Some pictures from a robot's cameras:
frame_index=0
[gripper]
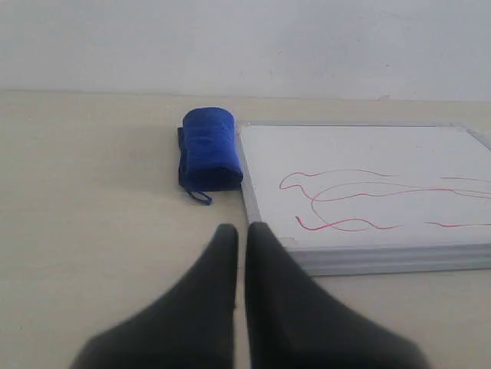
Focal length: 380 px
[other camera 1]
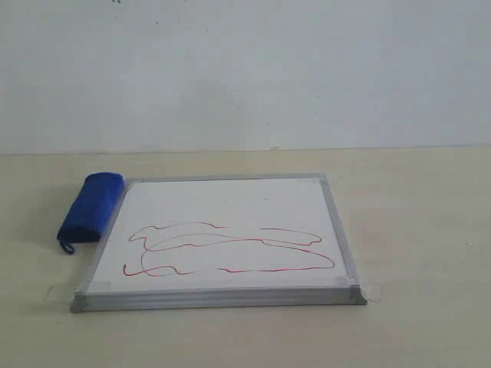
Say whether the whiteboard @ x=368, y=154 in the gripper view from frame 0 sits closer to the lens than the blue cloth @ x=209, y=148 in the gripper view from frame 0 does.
nope
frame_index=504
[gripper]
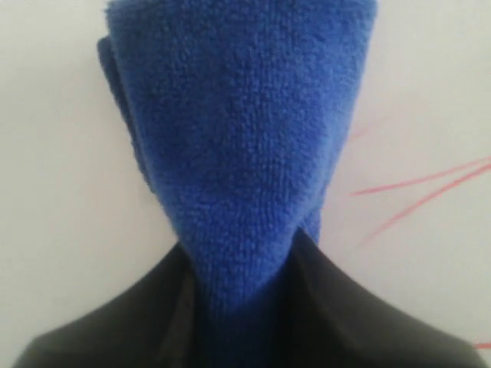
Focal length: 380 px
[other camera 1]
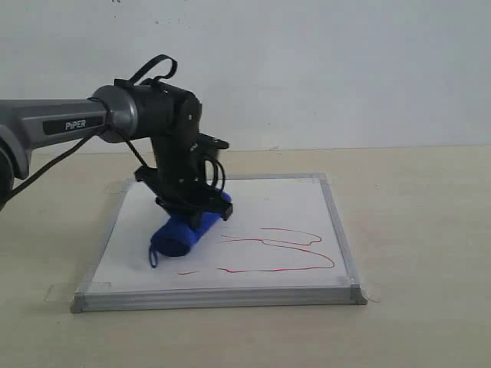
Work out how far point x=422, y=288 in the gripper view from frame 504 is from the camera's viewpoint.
5.4 inches
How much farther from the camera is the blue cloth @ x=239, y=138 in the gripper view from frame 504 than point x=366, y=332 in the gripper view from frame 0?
1.0 inches
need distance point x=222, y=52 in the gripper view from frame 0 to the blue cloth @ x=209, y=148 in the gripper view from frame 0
9.8 inches
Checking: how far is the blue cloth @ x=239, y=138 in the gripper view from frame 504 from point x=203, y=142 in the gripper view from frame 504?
0.3 inches
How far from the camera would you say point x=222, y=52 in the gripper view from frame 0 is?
24.8 inches
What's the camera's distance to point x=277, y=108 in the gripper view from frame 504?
3.5 inches
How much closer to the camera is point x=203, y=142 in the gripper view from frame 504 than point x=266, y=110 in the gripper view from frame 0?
21.8 inches
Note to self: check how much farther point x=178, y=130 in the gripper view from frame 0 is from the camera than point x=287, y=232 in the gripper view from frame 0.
6.1 inches
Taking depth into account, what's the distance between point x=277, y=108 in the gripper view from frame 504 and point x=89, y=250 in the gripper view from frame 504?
4.1 inches
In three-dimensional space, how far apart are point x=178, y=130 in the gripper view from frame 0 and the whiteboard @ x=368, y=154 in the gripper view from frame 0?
10.8 inches
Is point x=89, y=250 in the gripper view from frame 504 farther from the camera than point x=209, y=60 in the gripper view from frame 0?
nope
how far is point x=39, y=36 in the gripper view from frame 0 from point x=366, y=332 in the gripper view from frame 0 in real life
26.1 inches
